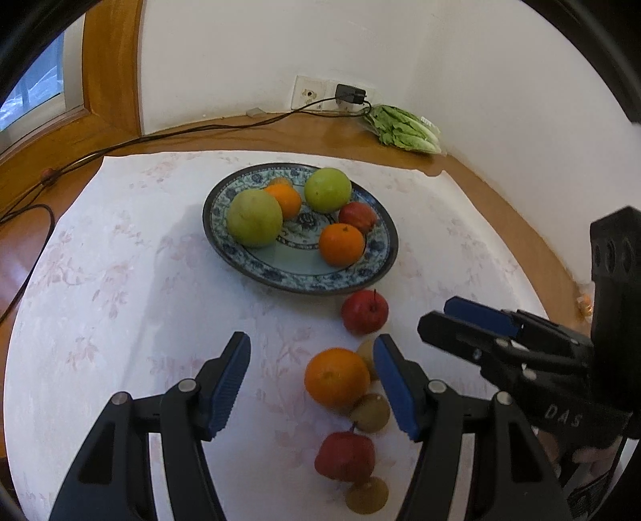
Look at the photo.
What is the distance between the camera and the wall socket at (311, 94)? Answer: roughly 18.3 in
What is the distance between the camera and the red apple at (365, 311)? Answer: roughly 5.9 in
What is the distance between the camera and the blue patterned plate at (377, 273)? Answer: roughly 7.3 in
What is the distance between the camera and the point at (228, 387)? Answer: roughly 3.3 in
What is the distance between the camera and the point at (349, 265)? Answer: roughly 7.5 in
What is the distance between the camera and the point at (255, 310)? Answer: roughly 6.4 in
